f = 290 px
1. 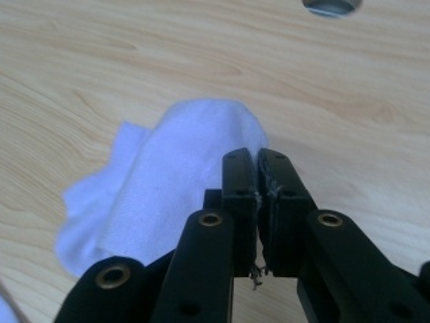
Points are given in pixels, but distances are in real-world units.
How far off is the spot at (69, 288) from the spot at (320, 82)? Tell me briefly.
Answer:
Best guess: 211 millimetres.
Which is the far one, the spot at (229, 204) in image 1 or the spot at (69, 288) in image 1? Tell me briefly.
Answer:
Probably the spot at (69, 288) in image 1.
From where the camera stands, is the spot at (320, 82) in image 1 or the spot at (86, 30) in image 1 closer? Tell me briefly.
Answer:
The spot at (320, 82) in image 1, I think.
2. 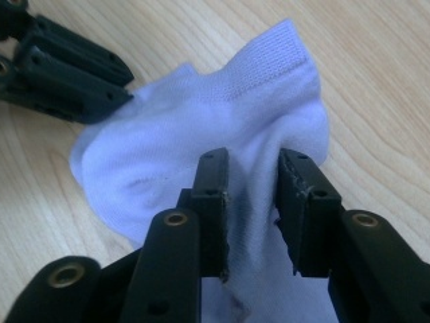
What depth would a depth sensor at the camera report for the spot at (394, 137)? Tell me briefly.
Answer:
It's roughly 138 millimetres from the lens.
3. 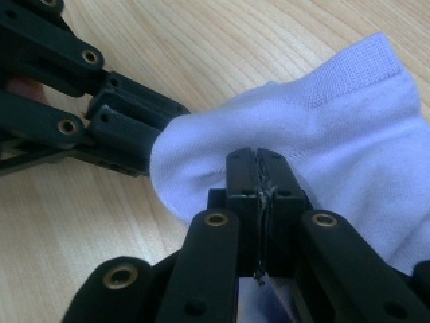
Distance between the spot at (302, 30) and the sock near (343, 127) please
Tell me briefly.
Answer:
roughly 80 millimetres
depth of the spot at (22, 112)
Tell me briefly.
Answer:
It's about 80 millimetres away.
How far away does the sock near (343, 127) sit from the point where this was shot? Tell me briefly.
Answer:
I'd estimate 91 millimetres.
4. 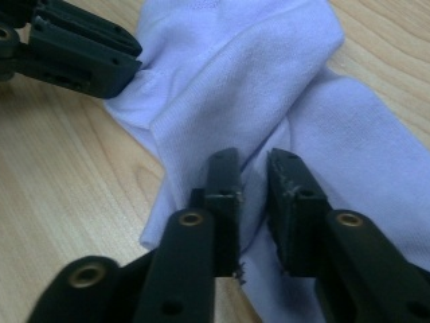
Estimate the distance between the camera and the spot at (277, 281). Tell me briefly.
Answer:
I'd estimate 86 millimetres.
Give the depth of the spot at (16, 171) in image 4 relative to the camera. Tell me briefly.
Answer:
137 millimetres, roughly.
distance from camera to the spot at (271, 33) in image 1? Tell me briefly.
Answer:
Close to 238 millimetres.
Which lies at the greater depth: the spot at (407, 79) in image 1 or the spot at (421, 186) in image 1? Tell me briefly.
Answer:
I think the spot at (407, 79) in image 1.
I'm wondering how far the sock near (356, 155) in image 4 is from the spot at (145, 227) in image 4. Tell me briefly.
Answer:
Straight line: 75 millimetres.
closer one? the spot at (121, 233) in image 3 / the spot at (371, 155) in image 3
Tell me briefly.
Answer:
Closer: the spot at (371, 155) in image 3
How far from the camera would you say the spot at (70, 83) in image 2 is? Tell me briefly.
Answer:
Its depth is about 103 millimetres.
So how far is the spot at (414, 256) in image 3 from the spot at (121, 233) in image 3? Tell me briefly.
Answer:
About 106 millimetres apart.
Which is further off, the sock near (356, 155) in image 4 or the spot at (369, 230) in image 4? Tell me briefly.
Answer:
Farther: the sock near (356, 155) in image 4
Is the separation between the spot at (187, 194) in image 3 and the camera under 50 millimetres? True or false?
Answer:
False
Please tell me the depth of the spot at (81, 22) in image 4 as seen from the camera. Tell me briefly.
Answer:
Maybe 114 millimetres.
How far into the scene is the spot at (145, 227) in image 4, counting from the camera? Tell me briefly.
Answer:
The depth is 104 millimetres.
